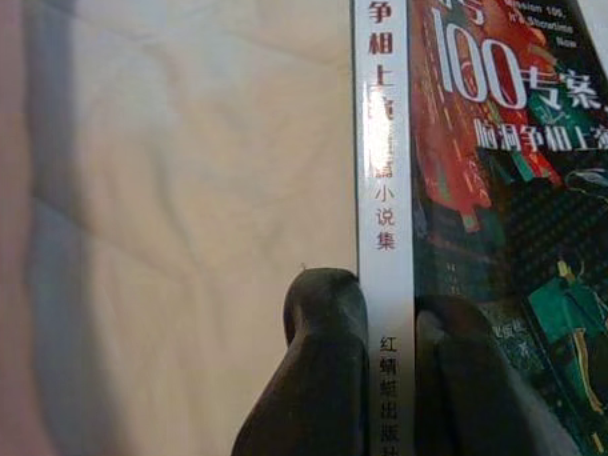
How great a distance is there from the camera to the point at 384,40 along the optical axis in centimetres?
10.5

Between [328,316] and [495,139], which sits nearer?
[328,316]

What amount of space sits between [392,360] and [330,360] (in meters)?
0.03

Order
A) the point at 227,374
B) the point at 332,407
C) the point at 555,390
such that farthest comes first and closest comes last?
1. the point at 227,374
2. the point at 555,390
3. the point at 332,407

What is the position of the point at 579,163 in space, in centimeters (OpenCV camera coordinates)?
(9.5, -2.2, 18.2)

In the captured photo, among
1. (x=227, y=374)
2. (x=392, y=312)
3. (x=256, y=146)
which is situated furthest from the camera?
(x=256, y=146)

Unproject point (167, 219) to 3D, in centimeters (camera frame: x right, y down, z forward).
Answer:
(-5.3, -0.3, 21.6)

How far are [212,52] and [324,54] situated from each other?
5.4cm

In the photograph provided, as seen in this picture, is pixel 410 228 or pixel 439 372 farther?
pixel 410 228

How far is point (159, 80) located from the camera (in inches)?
9.84

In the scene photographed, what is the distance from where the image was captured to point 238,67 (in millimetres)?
243

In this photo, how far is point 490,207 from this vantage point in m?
0.17

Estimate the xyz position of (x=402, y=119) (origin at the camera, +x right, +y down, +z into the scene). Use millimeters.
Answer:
(18, -20, 101)

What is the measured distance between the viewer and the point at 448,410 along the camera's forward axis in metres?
0.06

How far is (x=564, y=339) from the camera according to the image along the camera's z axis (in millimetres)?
159

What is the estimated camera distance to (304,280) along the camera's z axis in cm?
9.6

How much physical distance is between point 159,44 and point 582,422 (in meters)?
0.23

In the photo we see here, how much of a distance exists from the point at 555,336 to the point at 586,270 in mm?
25

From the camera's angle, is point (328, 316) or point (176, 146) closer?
point (328, 316)

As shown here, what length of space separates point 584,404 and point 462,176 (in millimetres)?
78

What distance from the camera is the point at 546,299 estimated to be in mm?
162

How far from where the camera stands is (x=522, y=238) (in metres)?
0.17

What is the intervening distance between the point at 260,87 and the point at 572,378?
16.4cm
